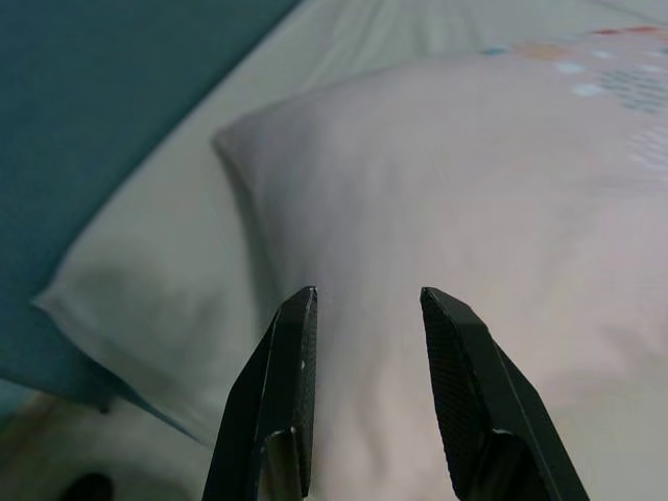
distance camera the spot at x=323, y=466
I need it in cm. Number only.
21.1

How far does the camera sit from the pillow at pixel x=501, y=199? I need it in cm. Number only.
26.6

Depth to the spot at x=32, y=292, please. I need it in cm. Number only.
42.0

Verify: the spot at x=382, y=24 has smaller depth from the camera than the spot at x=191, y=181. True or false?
false

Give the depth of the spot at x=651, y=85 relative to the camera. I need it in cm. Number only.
34.4

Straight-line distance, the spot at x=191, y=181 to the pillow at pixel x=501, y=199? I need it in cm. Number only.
29.9

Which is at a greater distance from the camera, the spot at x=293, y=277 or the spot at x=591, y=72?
spot at x=591, y=72

